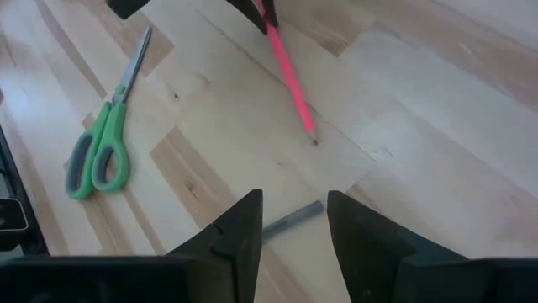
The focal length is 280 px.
### Which is nearer to bumping into the top border of the picture: the scissors near <99, 143> or the pink pen near <294, 87>?
the pink pen

### To get the scissors near <99, 143> more centred, should the arm rotate the camera a bit right?
no

### Sweeping a ruler's edge bottom-to-top across the picture, which object does it meet first, the pink pen near <294, 87> or the scissors near <99, 143>?
the scissors

### Measuring horizontal pixel position from the image's left edge, is the pink pen near <294, 87> nearer to that edge than the scissors near <99, 143>?
no

